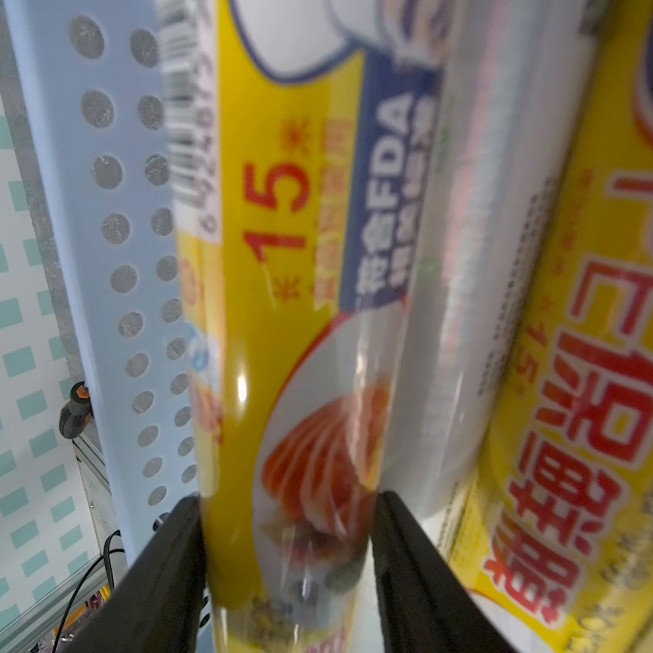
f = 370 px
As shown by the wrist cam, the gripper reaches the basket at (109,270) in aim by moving up.
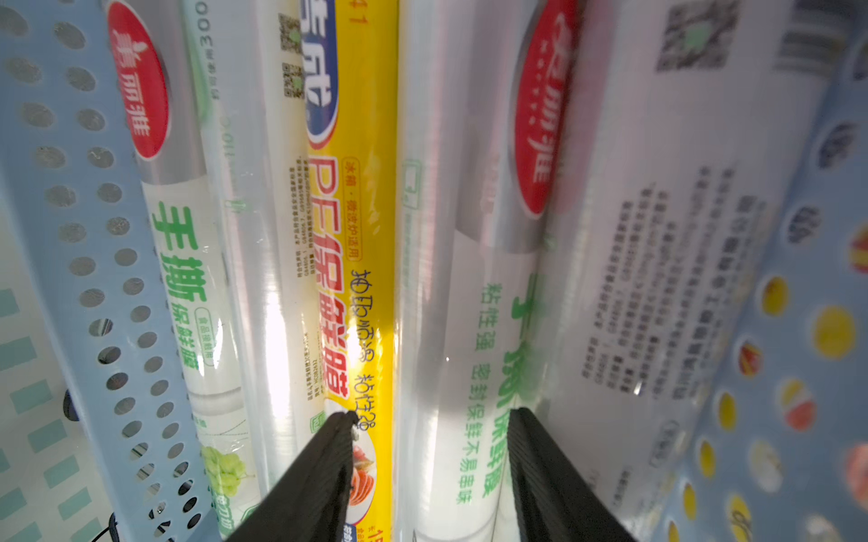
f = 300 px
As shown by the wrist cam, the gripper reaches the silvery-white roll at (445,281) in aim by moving up.
